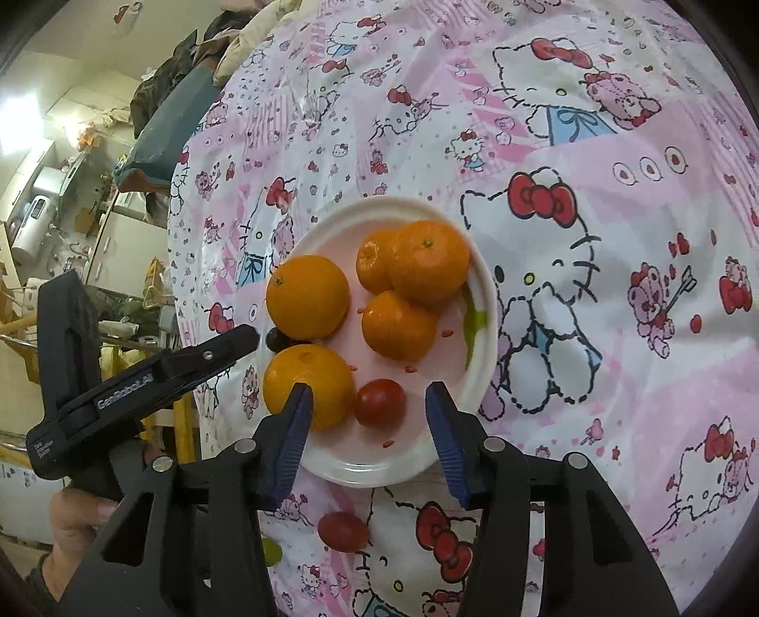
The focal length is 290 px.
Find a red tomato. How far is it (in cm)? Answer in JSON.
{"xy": [380, 406], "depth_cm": 16.6}
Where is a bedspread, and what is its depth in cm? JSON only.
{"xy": [588, 140], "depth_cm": 11.5}
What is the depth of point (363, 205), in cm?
20.5
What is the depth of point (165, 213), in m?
0.659
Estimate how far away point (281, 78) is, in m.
0.369
